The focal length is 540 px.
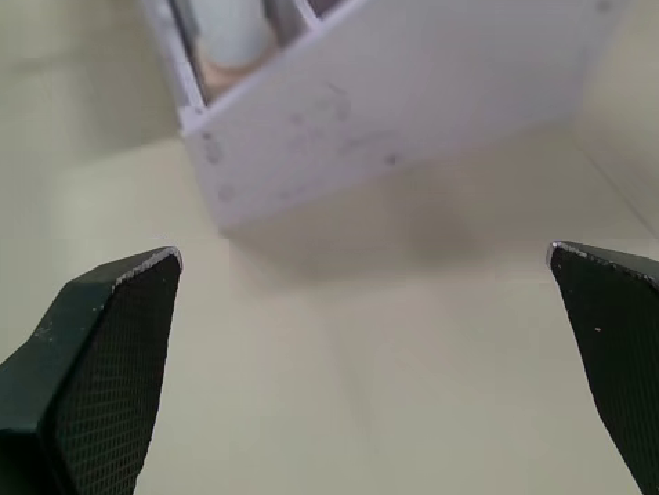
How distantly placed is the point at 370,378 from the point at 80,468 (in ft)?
0.565

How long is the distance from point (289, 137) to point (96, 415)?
172 mm

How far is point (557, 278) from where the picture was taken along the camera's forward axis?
0.335 feet

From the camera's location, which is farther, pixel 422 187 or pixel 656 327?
pixel 422 187

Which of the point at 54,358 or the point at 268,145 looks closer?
the point at 54,358

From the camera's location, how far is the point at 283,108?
0.209 meters

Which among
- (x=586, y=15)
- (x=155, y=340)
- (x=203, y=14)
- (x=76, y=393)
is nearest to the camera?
(x=76, y=393)

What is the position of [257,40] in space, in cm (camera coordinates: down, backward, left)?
(-7.7, -19.9, 2.7)

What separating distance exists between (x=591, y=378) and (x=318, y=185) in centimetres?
18.5

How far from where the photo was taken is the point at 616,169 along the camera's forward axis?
27.8 centimetres

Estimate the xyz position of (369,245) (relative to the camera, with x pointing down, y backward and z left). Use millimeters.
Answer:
(-1, -259, -19)

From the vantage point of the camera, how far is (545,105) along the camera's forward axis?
0.916 ft

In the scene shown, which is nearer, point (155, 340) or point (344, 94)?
point (155, 340)

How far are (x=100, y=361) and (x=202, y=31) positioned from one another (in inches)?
6.34

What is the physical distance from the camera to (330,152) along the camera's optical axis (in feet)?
0.799

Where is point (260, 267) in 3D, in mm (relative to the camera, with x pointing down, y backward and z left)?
(9, -255, 32)

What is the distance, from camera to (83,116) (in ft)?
1.002

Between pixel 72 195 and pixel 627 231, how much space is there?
0.902 feet

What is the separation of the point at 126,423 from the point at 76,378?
16mm

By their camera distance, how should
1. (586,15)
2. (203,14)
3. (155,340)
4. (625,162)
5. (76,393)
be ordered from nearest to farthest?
(76,393) → (155,340) → (203,14) → (586,15) → (625,162)

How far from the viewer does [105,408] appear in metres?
0.068

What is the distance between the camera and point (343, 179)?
266 mm

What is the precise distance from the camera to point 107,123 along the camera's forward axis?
30.2 cm
